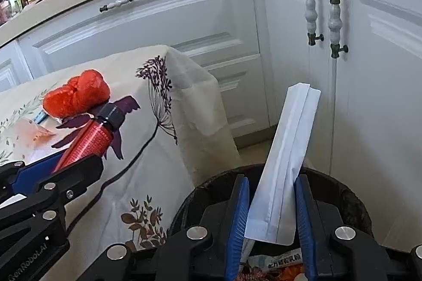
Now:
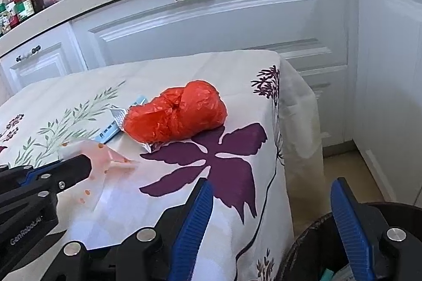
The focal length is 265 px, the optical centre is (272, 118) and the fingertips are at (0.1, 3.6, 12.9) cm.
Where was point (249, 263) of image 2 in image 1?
[119, 195]
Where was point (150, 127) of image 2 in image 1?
[59, 105]
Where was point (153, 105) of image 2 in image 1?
[60, 89]
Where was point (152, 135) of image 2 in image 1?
[61, 110]
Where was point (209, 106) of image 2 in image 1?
[94, 85]
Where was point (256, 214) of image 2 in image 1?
[122, 157]
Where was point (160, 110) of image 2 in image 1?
[64, 92]
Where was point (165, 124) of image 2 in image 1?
[68, 102]
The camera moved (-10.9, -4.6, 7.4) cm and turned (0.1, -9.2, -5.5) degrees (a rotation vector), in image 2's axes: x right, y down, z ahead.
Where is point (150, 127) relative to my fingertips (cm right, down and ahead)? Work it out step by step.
Match in image 1: (59, 105)
Lens distortion: too large to triangulate
Depth by eye ~ 20.7 cm
Right of the camera ~ -10.3 cm
Down from the camera ~ 0.8 cm
From the fingertips = (right, down, depth) - fingertips = (-10.3, 0.8, 20.7) - (0.1, 3.6, 12.9) = (-10.4, -2.8, 7.8) cm
Would the fingertips close on that exact spot? no
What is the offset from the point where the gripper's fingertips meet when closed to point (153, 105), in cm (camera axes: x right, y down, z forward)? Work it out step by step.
Match in image 1: (60, 89)
Lens distortion: too large to triangulate
Depth by eye ~ 21.0 cm
Right of the camera ~ -10.2 cm
Down from the camera ~ -1.1 cm
From the fingertips = (right, down, depth) - fingertips = (-10.2, -1.1, 21.0) - (0.1, 3.6, 12.9) = (-10.3, -4.7, 8.1) cm
Would the fingertips close on that exact spot? no
